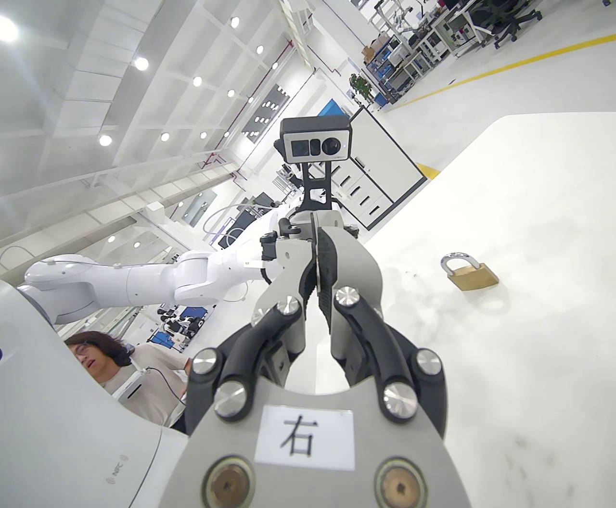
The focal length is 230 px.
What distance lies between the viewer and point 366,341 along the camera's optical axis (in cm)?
7.5

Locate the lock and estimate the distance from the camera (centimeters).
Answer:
(468,274), 26.3 centimeters

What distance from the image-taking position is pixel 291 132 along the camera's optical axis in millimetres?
208

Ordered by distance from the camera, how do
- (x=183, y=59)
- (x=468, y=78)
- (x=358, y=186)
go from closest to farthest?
1. (x=358, y=186)
2. (x=468, y=78)
3. (x=183, y=59)

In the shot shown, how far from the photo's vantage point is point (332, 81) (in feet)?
17.816

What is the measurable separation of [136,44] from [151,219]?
8.901 feet

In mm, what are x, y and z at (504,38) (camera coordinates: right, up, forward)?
(2700, 2847, 2904)

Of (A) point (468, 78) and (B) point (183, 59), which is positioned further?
(B) point (183, 59)

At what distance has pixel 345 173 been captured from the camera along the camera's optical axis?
1.908m

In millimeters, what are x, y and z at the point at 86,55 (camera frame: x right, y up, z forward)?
(-2504, 2092, 2256)

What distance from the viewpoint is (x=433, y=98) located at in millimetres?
3608

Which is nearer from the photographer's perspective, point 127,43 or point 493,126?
point 493,126

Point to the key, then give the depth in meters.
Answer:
(315, 260), 0.113 meters

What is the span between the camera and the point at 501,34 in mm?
2891

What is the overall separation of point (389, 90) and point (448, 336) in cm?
601.5

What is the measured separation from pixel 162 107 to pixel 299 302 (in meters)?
4.905

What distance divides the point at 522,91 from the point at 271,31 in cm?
489.8

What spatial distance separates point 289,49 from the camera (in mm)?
5375

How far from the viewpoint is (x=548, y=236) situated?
23.8cm

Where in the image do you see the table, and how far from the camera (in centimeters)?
(529, 193), 29.2 centimeters
